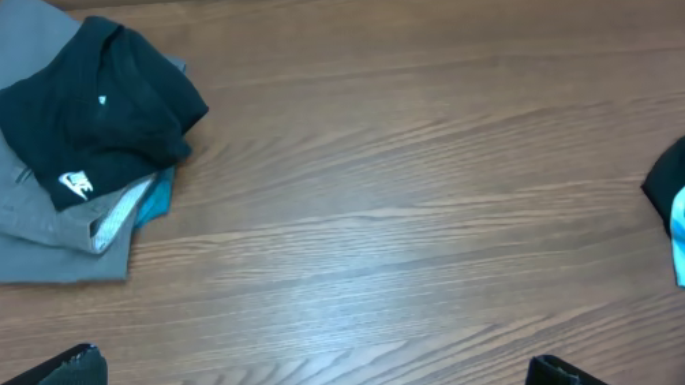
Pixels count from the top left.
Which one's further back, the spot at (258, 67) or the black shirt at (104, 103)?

spot at (258, 67)

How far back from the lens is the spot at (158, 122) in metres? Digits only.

0.449

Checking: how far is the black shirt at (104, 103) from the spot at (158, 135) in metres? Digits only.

0.071

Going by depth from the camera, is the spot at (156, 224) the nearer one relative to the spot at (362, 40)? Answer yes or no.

Yes.

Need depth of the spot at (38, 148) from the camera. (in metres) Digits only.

0.443

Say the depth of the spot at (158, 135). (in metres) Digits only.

0.447

